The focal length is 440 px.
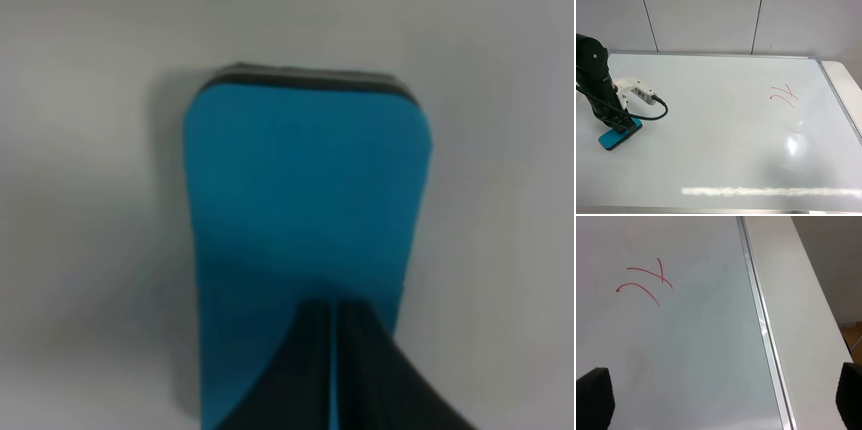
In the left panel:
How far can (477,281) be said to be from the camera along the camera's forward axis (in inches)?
5.56

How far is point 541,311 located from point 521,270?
18 mm

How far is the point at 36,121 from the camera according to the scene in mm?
125

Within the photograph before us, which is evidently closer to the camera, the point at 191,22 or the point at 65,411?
the point at 191,22

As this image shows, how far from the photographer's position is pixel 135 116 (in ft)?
0.405

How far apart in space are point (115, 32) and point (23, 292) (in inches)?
3.75

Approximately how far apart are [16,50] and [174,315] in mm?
94

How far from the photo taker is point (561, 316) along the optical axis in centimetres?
14.5

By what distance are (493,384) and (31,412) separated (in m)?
0.182

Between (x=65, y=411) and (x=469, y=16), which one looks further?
(x=65, y=411)

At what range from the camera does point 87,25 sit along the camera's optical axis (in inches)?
4.44

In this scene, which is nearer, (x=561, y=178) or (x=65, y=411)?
(x=561, y=178)

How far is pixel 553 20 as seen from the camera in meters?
0.110

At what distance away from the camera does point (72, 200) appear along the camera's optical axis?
136 mm

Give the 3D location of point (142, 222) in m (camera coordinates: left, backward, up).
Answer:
(0.044, -0.137, -0.008)

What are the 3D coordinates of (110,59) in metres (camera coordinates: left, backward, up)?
(0.046, -0.116, 0.036)

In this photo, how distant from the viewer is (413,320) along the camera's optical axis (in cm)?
15.1

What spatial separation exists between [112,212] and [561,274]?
14.0 centimetres

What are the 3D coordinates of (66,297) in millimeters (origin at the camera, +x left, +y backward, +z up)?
(74, -151, -34)

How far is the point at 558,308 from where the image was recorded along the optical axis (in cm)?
14.4

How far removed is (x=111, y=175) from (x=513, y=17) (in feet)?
0.382
